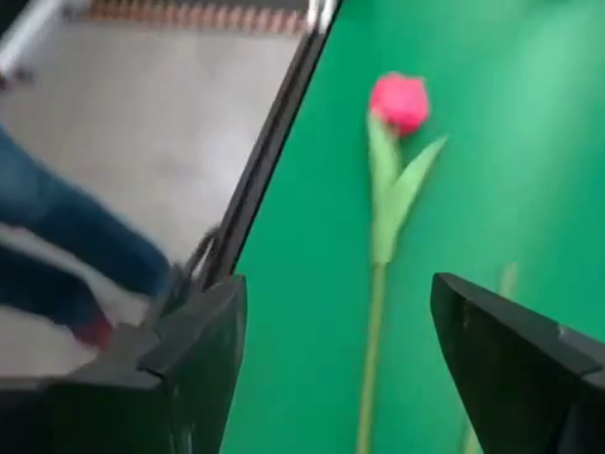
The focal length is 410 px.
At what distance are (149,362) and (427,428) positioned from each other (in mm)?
190

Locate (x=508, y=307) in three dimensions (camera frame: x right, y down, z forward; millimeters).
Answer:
(41, 16, 83)

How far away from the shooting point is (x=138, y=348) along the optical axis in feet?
0.215

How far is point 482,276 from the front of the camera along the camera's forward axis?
0.783 ft

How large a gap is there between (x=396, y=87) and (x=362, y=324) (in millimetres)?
155

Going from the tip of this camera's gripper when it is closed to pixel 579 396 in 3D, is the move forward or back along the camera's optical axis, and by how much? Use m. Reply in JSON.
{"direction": "back", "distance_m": 0.051}

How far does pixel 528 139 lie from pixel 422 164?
0.270 ft

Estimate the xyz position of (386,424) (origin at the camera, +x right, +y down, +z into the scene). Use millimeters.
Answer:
(43, 102, 212)

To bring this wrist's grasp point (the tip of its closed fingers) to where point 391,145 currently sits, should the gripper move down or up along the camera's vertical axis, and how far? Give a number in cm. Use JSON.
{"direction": "up", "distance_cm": 7.0}

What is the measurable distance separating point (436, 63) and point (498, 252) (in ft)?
0.525

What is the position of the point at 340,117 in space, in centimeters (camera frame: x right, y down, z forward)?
(2.9, -8.1, 30.5)

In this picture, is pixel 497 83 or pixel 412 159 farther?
pixel 497 83

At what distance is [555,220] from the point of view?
24.9 cm

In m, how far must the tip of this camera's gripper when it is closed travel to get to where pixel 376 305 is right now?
0.135

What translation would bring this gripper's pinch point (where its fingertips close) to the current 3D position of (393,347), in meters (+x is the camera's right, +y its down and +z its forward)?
(0.042, 0.049, 0.119)

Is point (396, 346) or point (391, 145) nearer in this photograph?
point (396, 346)

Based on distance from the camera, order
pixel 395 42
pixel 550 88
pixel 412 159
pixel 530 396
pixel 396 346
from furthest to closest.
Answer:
pixel 395 42
pixel 550 88
pixel 412 159
pixel 396 346
pixel 530 396

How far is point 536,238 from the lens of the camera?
0.804 feet

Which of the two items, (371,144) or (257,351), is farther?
(371,144)

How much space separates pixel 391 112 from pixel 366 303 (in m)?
0.123

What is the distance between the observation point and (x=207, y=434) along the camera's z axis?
0.075 meters

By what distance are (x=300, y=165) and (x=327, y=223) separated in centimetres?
5.1

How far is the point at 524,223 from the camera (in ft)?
0.820

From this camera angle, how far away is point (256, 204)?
0.275 m

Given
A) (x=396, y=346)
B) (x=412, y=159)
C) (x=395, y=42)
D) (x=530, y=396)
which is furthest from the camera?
(x=395, y=42)

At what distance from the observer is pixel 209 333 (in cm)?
7.4

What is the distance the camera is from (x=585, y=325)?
8.63 inches
